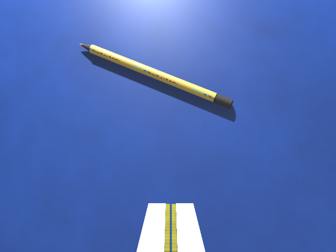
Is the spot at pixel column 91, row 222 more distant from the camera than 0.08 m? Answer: yes
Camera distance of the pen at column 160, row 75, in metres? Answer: about 0.208 m
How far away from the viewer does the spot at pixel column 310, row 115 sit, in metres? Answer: about 0.196 m
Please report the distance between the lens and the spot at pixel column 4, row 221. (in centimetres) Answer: about 20.2 cm
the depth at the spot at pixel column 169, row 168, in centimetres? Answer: about 19.8 cm
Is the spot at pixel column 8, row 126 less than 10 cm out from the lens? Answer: no
